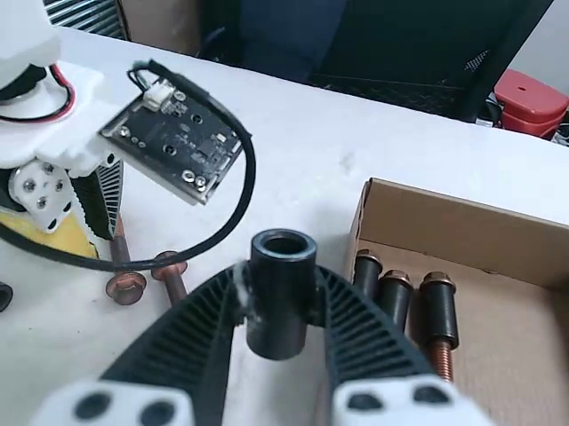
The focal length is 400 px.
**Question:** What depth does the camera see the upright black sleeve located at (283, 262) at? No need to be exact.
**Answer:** It's roughly 111 mm from the lens.

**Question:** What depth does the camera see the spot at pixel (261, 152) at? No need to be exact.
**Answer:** It's roughly 323 mm from the lens.

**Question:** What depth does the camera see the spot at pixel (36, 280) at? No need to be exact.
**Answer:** It's roughly 209 mm from the lens.

